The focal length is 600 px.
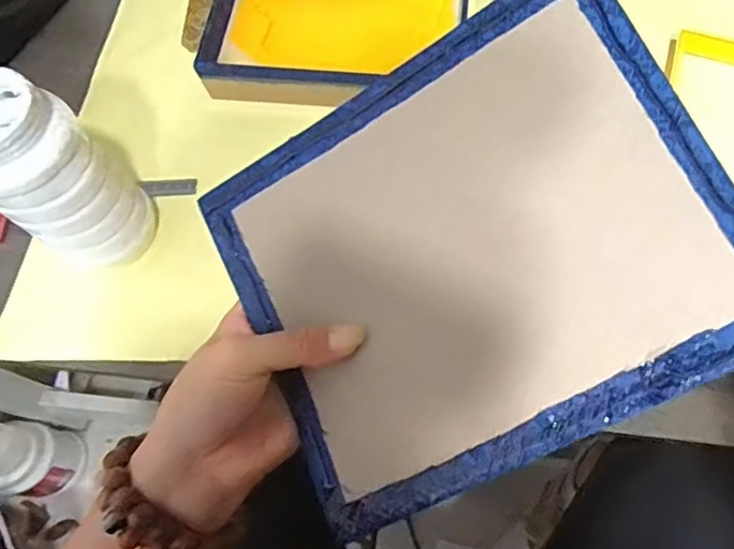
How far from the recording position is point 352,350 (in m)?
0.33

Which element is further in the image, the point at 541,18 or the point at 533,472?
the point at 533,472

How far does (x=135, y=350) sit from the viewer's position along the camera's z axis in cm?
58.3

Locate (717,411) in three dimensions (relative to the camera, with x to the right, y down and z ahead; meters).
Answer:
(0.266, 0.104, 0.432)

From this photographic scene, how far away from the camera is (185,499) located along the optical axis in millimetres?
325

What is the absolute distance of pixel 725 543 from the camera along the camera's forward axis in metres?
0.47

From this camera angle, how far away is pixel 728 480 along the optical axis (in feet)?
1.56

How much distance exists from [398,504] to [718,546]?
0.32m

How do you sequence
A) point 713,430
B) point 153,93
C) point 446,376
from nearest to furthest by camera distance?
point 446,376, point 713,430, point 153,93

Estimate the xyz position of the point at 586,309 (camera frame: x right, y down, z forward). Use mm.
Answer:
(103, 16, 271)

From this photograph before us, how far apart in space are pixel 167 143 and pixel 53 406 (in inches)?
29.09

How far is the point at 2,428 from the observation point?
109.4 cm

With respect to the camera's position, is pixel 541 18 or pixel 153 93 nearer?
pixel 541 18

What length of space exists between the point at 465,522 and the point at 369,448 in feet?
2.81

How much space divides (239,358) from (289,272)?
5.4 centimetres

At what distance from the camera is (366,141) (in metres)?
0.32

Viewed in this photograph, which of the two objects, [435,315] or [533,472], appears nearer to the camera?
[435,315]

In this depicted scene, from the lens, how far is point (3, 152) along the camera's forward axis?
39.7 centimetres

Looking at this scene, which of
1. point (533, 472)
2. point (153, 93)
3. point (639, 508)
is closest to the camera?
point (639, 508)

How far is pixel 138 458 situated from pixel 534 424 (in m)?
0.20

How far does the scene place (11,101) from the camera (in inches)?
17.42

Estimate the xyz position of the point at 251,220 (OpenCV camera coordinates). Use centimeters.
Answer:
(-6.1, -3.1, 35.1)

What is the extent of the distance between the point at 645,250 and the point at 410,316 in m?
0.12
